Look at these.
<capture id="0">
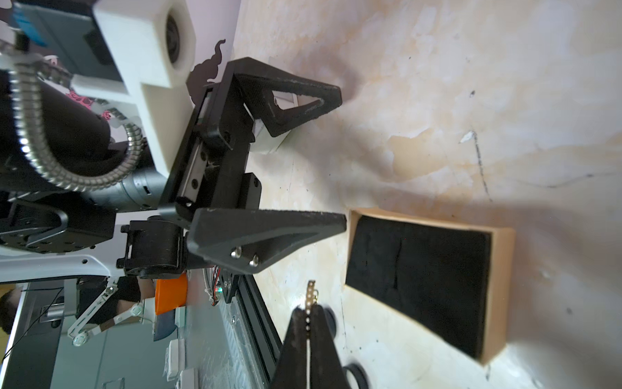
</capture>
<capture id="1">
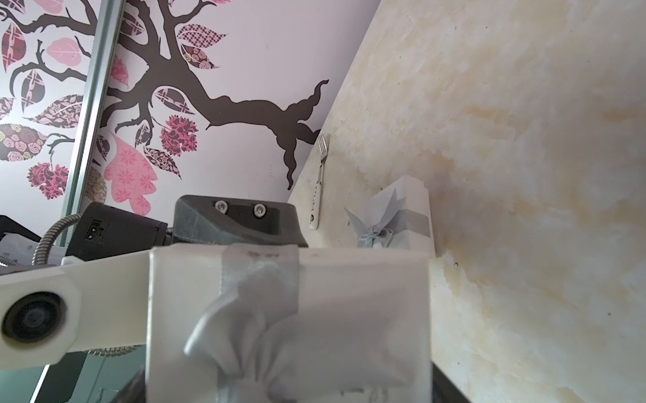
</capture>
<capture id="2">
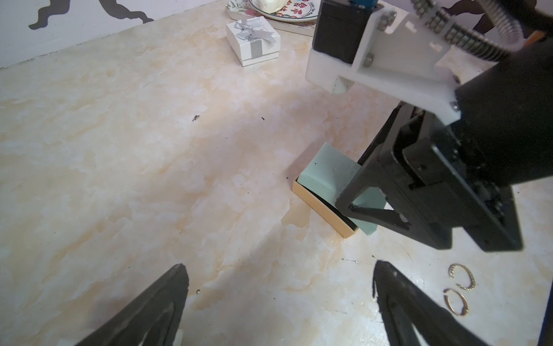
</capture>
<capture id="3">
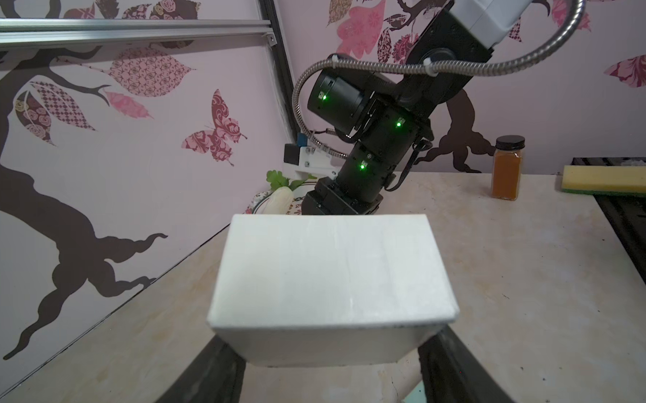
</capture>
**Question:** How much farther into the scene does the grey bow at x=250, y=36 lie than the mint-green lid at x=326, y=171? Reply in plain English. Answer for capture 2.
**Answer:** It's 138 millimetres deeper.

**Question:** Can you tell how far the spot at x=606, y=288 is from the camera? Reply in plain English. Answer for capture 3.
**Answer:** 286 millimetres.

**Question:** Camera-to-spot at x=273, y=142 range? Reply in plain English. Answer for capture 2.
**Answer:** 266 millimetres.

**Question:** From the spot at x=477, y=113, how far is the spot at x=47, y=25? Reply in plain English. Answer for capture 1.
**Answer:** approx 695 millimetres

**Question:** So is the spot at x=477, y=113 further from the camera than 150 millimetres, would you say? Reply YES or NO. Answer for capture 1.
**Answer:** YES

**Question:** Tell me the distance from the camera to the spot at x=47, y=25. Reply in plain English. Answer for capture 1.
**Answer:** The camera is 488 millimetres from the spot at x=47, y=25.

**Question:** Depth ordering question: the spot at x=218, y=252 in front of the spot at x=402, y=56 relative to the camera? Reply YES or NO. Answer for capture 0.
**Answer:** YES

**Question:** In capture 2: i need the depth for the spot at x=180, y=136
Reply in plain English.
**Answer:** Approximately 264 millimetres.

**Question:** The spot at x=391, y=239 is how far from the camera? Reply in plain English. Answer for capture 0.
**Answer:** Looks like 127 millimetres.

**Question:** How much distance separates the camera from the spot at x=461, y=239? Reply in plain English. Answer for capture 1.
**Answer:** About 276 millimetres from the camera.

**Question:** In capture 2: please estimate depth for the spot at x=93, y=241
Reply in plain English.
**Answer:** Close to 195 millimetres.

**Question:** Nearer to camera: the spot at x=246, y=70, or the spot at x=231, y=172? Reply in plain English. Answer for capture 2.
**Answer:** Should be the spot at x=231, y=172.

